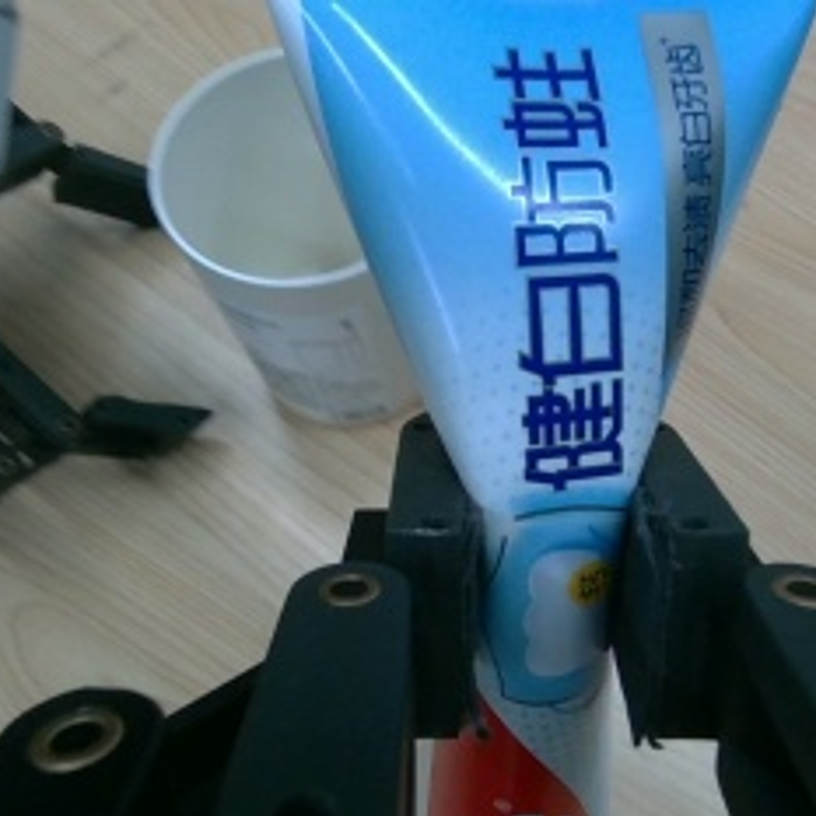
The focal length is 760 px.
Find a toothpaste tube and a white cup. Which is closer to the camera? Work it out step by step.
Toothpaste tube: pixel (544, 127), depth ~ 7.2 cm
White cup: pixel (246, 201), depth ~ 23.0 cm
Depths: 7.2 < 23.0
Closer to the camera: toothpaste tube
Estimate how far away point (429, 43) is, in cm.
7.1
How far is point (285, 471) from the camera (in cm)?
25.9
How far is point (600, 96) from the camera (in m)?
0.073
